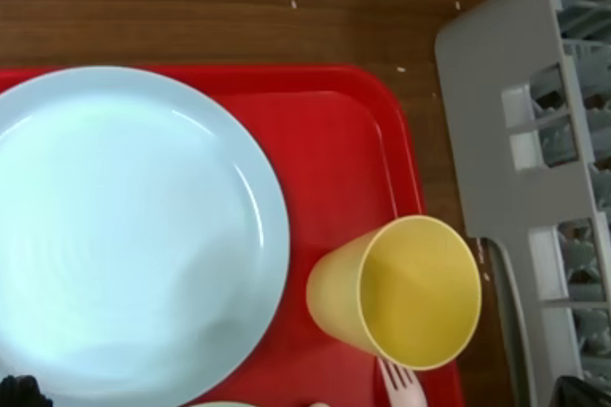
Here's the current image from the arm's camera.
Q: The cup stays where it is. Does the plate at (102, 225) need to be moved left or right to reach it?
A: Right.
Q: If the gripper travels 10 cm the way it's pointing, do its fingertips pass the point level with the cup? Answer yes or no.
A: No.
